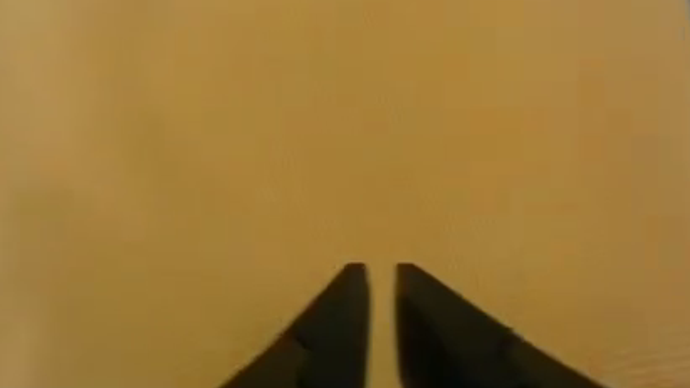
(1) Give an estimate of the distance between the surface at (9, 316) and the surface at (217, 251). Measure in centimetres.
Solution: 5.6 centimeters
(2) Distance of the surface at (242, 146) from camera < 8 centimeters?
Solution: nope
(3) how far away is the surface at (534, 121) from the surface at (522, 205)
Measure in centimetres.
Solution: 2.3 centimeters
